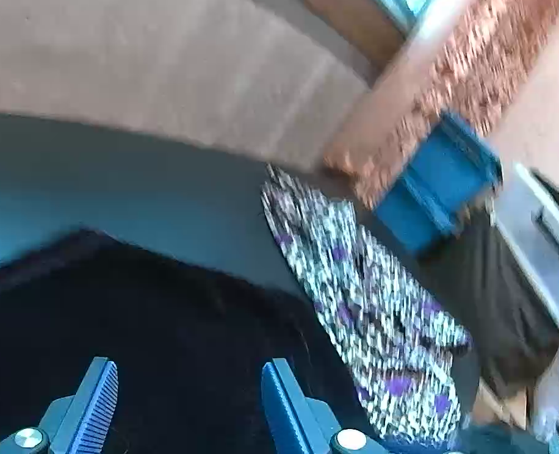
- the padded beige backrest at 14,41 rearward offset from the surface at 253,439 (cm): 20.0
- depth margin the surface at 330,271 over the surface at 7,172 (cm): 22.5
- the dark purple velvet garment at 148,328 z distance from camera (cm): 26.4
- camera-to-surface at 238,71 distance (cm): 81.5
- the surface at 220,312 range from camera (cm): 32.4
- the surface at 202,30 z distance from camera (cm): 68.3
